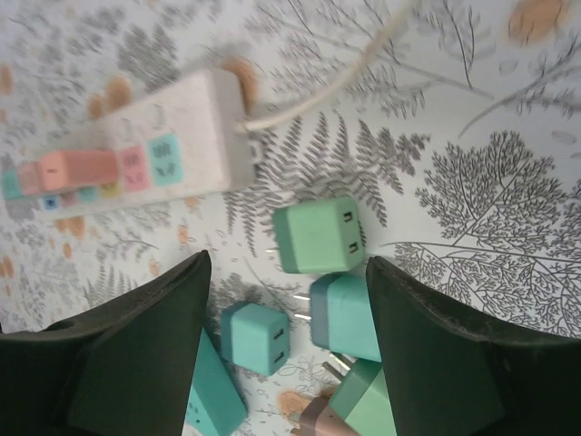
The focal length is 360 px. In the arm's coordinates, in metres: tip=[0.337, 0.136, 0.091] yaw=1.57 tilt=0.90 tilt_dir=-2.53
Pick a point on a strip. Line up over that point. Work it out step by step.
Strip: pixel (154, 150)
Going straight down, the gripper lands at: (351, 236)
Offset right in the image ≈ -0.154 m
Offset up in the image ≈ 0.047 m
Image right, in the arm's axes = (cos(yaw), sin(yaw)) = (cos(1.57), sin(1.57)) = (0.001, 1.000)
Image up, in the arm's axes = (-sin(yaw), cos(yaw)) = (-1.000, 0.001)
Move = offset right * image right + offset up * image up = -0.154 * (0.001, 1.000) + 0.047 * (-1.000, 0.001) = (-0.047, -0.154) m
Target = tip + move = (0.337, 0.136) + (-0.047, -0.154) = (0.290, -0.018) m
Length of the move = sqrt((-0.047)^2 + (-0.154)^2) = 0.161 m
Lined up before the move (within 0.02 m)? 0.161 >= 0.02, so no
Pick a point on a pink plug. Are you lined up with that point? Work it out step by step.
Pink plug: pixel (78, 168)
Going straight down, the gripper lands at: (351, 236)
Offset right in the image ≈ -0.205 m
Offset up in the image ≈ 0.034 m
Image right, in the arm's axes = (cos(yaw), sin(yaw)) = (cos(1.57), sin(1.57)) = (0.001, 1.000)
Image up, in the arm's axes = (-sin(yaw), cos(yaw)) = (-1.000, 0.001)
Move = offset right * image right + offset up * image up = -0.205 * (0.001, 1.000) + 0.034 * (-1.000, 0.001) = (-0.034, -0.205) m
Target = tip + move = (0.337, 0.136) + (-0.034, -0.205) = (0.303, -0.069) m
Length of the move = sqrt((-0.034)^2 + (-0.205)^2) = 0.208 m
Lined up (within 0.02 m)? 0.208 >= 0.02, so no
